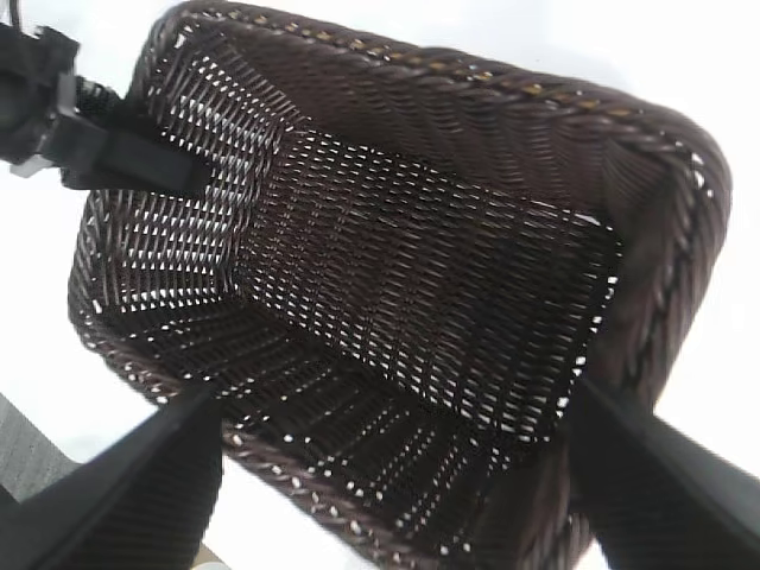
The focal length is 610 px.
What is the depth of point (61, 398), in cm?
48.2
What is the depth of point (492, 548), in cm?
21.4
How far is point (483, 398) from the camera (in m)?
0.319
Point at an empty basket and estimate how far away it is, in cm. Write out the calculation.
Pixel: (475, 119)
Edges: (300, 507), (466, 54)
Apparent size = √((466 - 300)² + (507 - 54)²) = 482 px
Actual size ≈ 19.4 cm
Distance from the camera = focal length · actual size / apparent size = 610 · 19.4 / 482 = 24.6 cm
